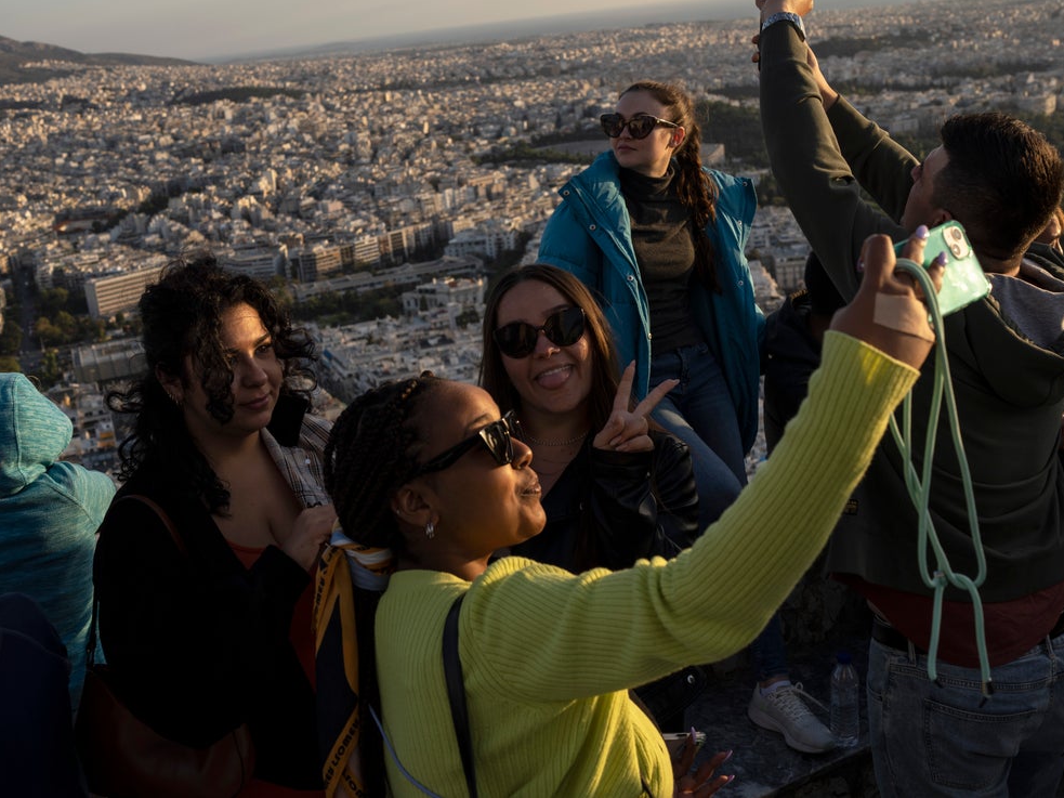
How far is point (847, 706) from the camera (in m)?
1.919
